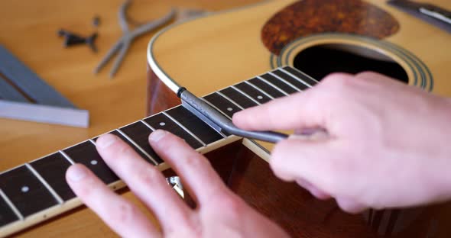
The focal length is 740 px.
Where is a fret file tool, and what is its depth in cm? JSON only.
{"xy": [222, 119], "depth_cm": 52.1}
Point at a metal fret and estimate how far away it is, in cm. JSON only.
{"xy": [184, 128], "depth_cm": 52.8}
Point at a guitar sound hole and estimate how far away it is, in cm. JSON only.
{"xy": [345, 62], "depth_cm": 72.1}
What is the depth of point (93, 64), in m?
0.74
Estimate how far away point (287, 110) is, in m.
0.45
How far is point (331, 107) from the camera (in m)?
0.43
